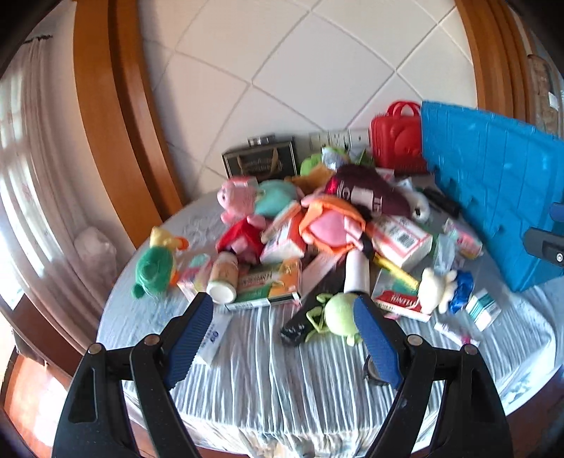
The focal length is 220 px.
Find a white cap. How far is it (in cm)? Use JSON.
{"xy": [222, 293], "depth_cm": 35.7}
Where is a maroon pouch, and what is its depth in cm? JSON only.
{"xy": [366, 192], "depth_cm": 36.6}
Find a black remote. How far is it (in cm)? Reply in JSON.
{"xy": [310, 310], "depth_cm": 31.3}
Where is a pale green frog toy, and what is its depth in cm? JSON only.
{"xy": [340, 313], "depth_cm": 28.0}
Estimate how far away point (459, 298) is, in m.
0.229
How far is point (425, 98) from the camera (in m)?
0.621
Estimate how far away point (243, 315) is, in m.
0.364
